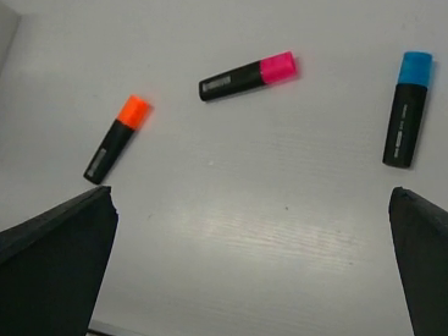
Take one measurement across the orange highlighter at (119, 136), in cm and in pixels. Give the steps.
Physical size ≈ 10.2 cm
Edges: (92, 181), (142, 100)
Size in the image = √((142 - 92)² + (181 - 100)²) = 95 px
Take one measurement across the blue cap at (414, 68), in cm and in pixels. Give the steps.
Physical size ≈ 3.0 cm
Edges: (413, 83), (417, 51)
Size in the image = √((417 - 413)² + (83 - 51)²) = 32 px
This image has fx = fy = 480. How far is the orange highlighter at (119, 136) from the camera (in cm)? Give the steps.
Depth = focal length × physical size / size in the image = 480 × 10.2 / 95 = 51.5 cm
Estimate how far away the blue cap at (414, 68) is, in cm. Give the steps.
Depth = focal length × physical size / size in the image = 480 × 3.0 / 32 = 45.0 cm
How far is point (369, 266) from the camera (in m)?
0.394
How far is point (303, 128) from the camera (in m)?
0.458
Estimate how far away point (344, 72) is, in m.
0.463
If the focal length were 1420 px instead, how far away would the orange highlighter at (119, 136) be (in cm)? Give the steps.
Depth = focal length × physical size / size in the image = 1420 × 10.2 / 95 = 152.5 cm
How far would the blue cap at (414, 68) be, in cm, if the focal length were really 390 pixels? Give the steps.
Depth = focal length × physical size / size in the image = 390 × 3.0 / 32 = 36.6 cm
